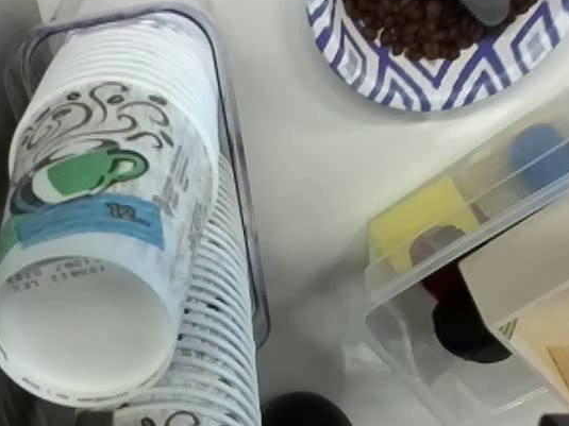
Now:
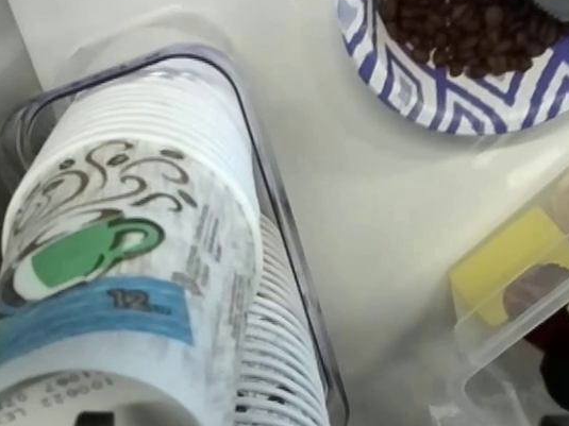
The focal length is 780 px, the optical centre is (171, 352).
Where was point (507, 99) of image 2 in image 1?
[435, 82]
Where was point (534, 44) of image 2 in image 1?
[463, 38]
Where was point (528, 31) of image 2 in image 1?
[459, 27]
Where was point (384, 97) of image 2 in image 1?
[334, 66]
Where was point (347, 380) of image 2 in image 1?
[272, 304]
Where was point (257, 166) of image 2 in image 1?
[221, 113]
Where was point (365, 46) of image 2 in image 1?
[324, 20]
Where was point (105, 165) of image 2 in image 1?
[105, 102]
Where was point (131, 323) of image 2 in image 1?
[122, 229]
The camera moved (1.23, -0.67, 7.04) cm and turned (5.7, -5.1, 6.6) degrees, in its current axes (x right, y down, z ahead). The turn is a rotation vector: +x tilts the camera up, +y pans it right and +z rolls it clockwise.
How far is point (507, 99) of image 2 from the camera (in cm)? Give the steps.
In image 1: (435, 82)
Lens distortion: small
Without the rotation = (435, 82) rotated by (-5.7, 5.1, -6.6) degrees = (476, 127)
Shift in x = 476 - 507 = -31 px
Pixels from centre = 476 - 171 = 305 px
Depth = (focal length * move right - pixels from centre * move ahead) / shift = (780 * 1.23 - 305 * 7.04) / (-31) = (959.4 - 2147.2) / (-31) = -1187.8 / (-31) = 38.3 cm
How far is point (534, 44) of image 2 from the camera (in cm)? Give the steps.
In image 1: (463, 38)
Lens distortion: small
Without the rotation = (463, 38) rotated by (-5.7, 5.1, -6.6) degrees = (498, 81)
Shift in y = 81 - 44 = 37 px
Pixels from centre = 81 - 352 = -271 px
Depth = (focal length * move down - pixels from centre * move ahead) / shift = (780 * (-0.67) - (-271) * 7.04) / 37 = (-522.6 - (-1907.84)) / 37 = 1385.24 / 37 = 37.4 cm
